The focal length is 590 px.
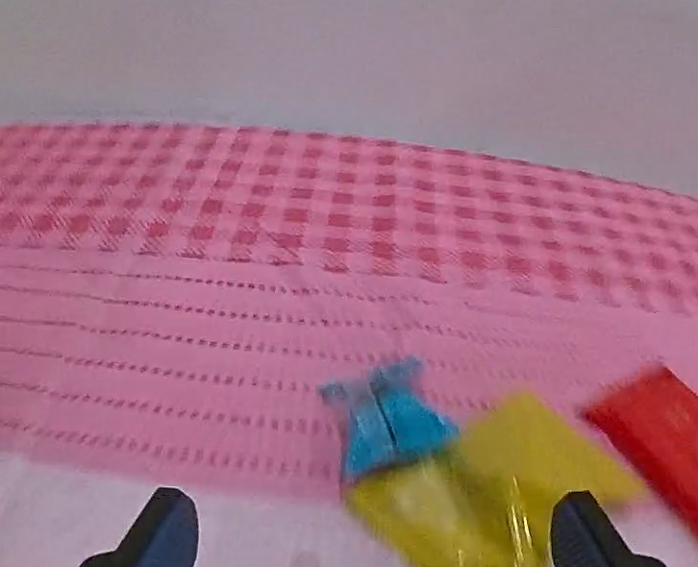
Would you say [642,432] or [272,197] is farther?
[272,197]

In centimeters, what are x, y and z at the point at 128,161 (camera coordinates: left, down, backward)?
(15.6, -8.8, -39.3)

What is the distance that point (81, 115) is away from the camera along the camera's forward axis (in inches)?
17.20

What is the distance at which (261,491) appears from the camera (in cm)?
21.2

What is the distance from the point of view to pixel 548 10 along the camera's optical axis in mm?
360

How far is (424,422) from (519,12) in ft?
0.96

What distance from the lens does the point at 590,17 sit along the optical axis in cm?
35.8

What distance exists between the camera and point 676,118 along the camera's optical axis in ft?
1.29

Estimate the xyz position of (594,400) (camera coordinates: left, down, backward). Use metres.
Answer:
(-0.116, 0.054, -0.258)

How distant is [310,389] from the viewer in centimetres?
25.3

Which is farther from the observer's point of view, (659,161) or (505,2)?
(659,161)

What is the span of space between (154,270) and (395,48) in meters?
0.23

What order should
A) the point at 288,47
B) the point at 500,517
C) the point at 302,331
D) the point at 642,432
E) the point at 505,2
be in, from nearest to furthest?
the point at 500,517, the point at 642,432, the point at 302,331, the point at 505,2, the point at 288,47

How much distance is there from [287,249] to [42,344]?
141 millimetres

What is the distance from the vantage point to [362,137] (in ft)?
1.43

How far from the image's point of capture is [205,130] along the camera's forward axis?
0.43 meters

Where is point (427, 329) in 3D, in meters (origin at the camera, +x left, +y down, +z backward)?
(-0.038, 0.022, -0.287)

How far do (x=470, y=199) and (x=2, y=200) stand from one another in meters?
0.32

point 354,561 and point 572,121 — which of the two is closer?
point 354,561

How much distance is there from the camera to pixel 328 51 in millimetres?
396

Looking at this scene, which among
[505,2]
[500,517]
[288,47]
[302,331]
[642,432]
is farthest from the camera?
[288,47]

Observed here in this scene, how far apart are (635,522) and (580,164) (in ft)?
0.98

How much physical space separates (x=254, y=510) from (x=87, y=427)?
82 millimetres
